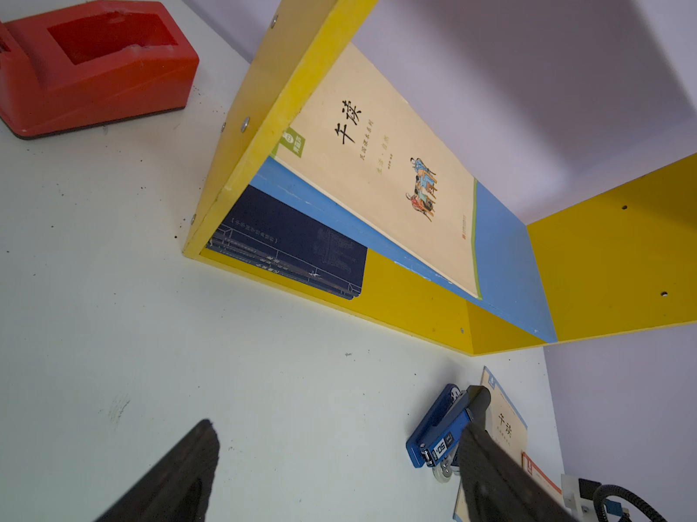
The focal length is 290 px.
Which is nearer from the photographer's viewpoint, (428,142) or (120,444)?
(120,444)

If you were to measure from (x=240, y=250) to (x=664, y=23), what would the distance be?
21.65 inches

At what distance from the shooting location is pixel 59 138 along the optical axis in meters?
0.246

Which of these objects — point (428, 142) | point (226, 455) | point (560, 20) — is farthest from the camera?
point (560, 20)

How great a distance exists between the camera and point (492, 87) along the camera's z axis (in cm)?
44.5

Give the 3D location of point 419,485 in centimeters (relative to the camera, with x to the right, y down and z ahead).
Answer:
(9.3, 27.7, 38.2)

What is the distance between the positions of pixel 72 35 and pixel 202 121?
0.406ft

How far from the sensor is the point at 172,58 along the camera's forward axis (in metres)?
0.264

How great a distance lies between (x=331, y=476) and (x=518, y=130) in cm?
53.4

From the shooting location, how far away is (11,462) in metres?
0.173

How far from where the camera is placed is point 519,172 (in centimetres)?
54.2

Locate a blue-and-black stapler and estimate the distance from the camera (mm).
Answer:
(435, 429), 397 mm

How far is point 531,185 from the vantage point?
557 mm

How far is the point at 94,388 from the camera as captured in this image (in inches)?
8.24

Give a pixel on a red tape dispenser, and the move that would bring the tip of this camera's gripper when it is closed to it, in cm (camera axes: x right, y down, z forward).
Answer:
(72,68), offset (-20.9, -19.2, 12.5)

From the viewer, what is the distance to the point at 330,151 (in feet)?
0.781

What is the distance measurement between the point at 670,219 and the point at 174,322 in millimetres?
611

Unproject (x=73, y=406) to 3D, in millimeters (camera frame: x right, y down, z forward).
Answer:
(-197, 98, 199)

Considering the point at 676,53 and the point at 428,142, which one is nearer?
the point at 428,142
